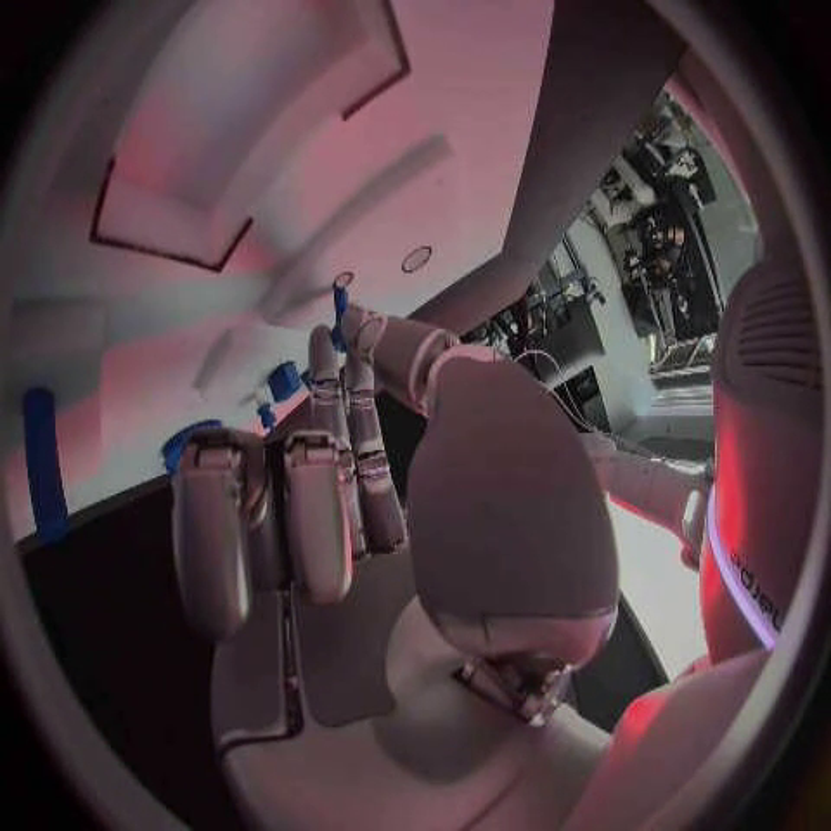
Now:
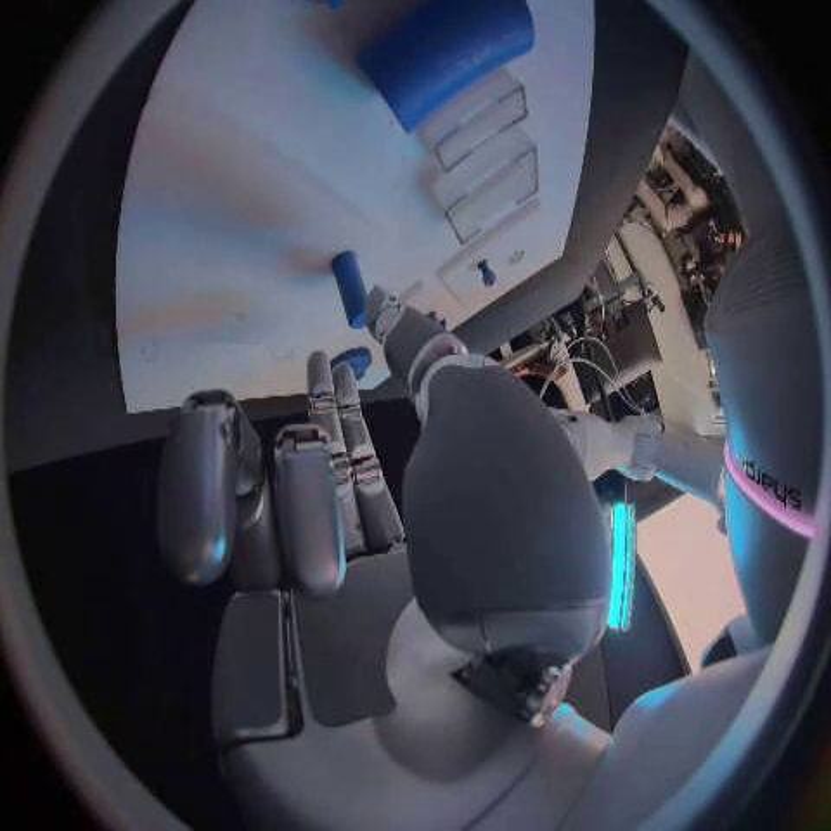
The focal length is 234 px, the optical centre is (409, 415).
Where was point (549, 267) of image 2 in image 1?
[486, 266]
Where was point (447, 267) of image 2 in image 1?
[269, 302]
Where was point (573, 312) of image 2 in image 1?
[514, 310]
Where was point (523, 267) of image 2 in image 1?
[438, 272]
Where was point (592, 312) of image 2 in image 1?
[534, 308]
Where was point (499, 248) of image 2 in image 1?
[374, 248]
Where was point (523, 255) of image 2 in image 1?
[434, 254]
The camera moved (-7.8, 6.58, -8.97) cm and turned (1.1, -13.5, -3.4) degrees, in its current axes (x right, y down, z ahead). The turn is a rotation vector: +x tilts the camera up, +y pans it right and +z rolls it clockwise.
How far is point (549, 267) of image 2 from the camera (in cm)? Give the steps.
Match in image 1: (486, 266)
Lens distortion: too large to triangulate
Depth ≈ 30.3 cm
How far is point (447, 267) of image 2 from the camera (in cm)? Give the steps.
Match in image 1: (269, 302)
Lens distortion: too large to triangulate
Depth ≈ 20.3 cm
